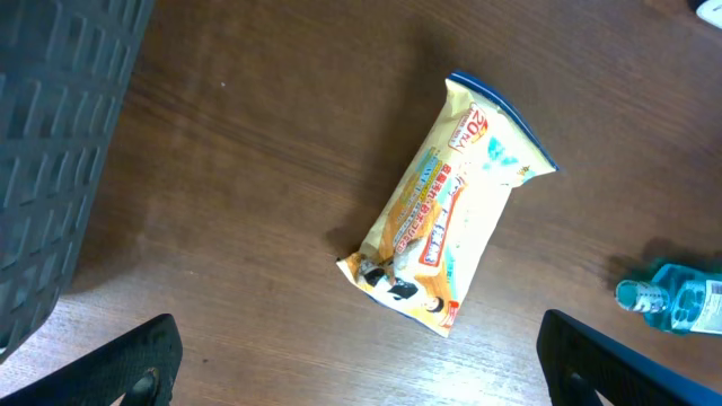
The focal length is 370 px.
Q1. Seen from the camera, in which direction would pushing the packet seen at (482, 153) sideways never bring it nearer to the blue bottle seen at (678, 299): right or left?
A1. left

Q2. Suppose the packet seen at (482, 153) stays put and the gripper edges right from the camera's view. Does the gap between them shrink?
A2. yes

Q3. Using screen coordinates where y increases downward, is the dy needed to move a cursor from the blue bottle seen at (678, 299) to the packet seen at (482, 153) positive or negative?
A3. negative

Q4. Which direction of camera yaw, right or left, would take the blue bottle seen at (678, 299) farther from the middle of the image?
A4. left

